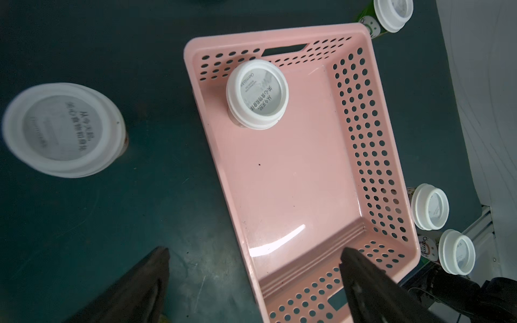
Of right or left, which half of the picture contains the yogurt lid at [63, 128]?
left
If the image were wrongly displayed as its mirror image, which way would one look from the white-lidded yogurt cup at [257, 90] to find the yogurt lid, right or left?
right
